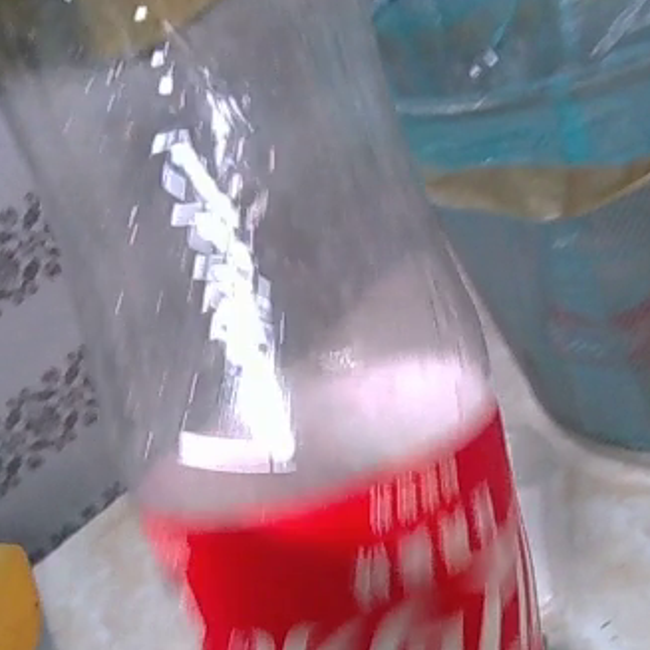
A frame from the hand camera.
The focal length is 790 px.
(1) Please find the distance between the bin at (629, 122) and the gripper's fingertips. In mm, please.
Solution: Roughly 254 mm
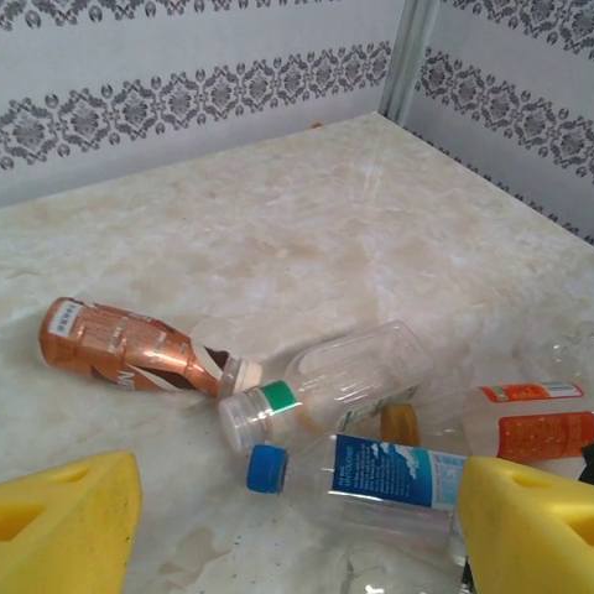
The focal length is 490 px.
(2) Please find the distance between the brown bottle at (125, 350) and the gripper's fingertips. In mm, please.
Solution: Roughly 285 mm
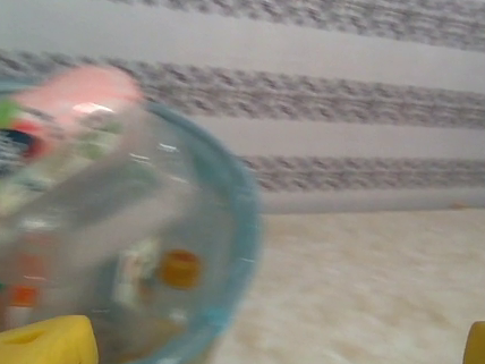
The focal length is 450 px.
(3) Please find the distance between the bottles at (81, 95) and the gripper's fingertips. In mm, please.
Solution: Roughly 252 mm
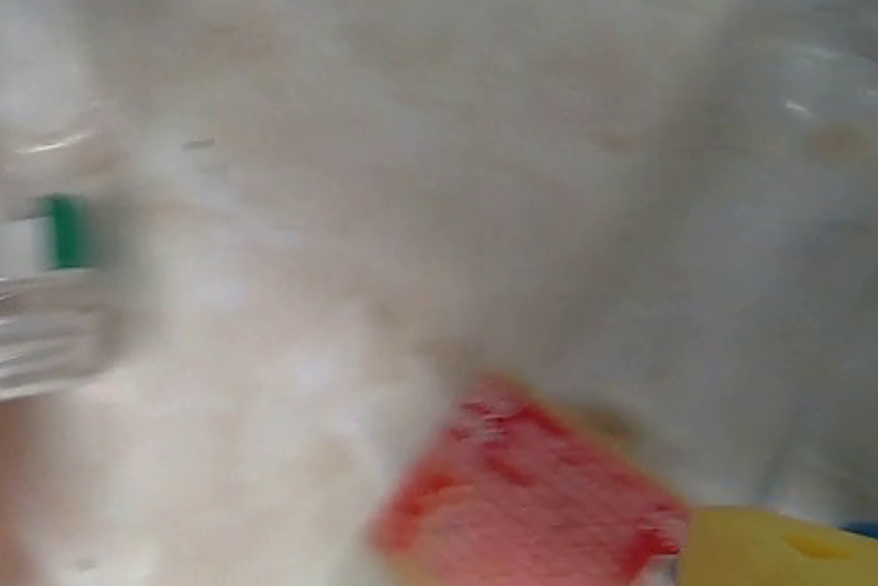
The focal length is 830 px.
(4) Please find the distance between the red-labelled bottle at (540, 551) and the gripper's fingertips. In mm, please.
Solution: Roughly 67 mm
